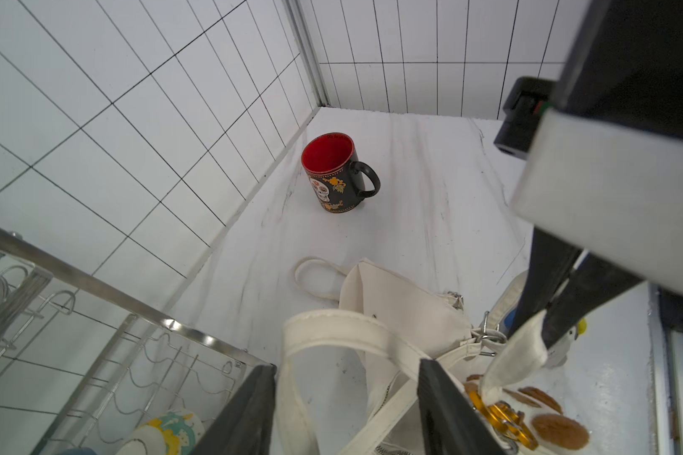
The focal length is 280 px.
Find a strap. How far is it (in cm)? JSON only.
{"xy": [308, 259], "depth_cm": 51.6}
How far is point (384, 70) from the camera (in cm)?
68.7
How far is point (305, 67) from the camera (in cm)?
76.8
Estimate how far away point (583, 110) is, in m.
0.05
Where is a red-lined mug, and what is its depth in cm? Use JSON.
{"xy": [341, 194], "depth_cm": 52.5}
